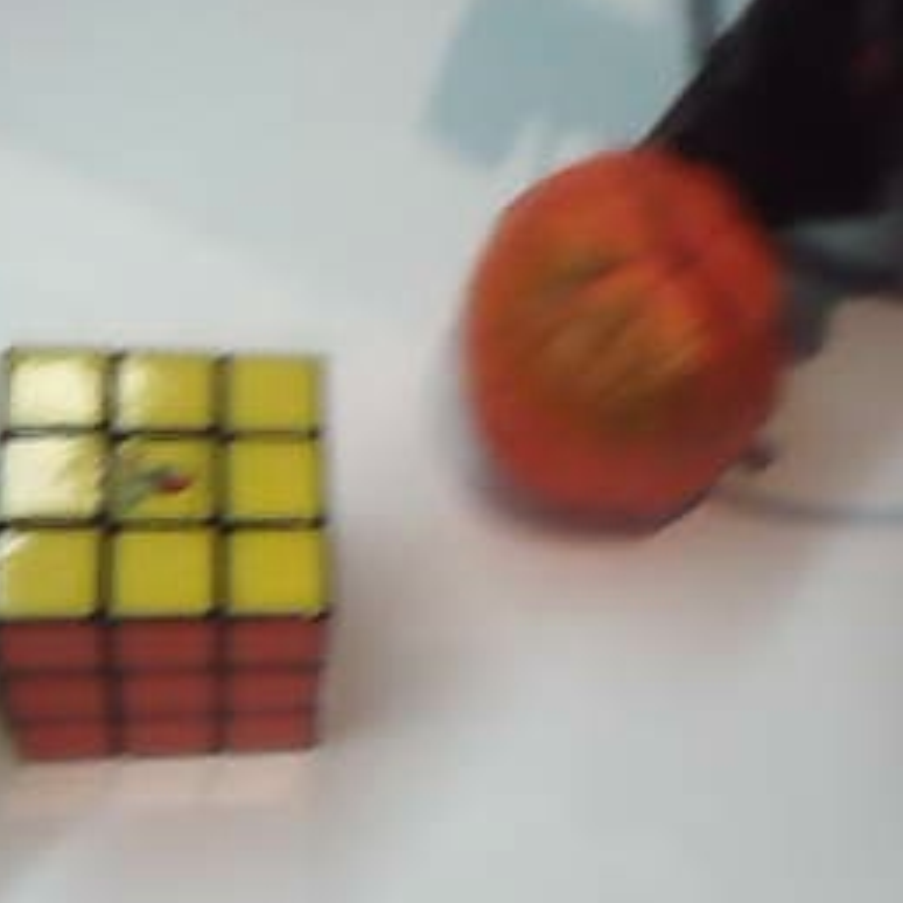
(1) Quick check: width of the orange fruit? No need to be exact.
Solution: Approximately 7 centimetres.
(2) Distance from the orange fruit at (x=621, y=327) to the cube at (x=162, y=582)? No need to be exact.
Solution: The distance is about 11 centimetres.
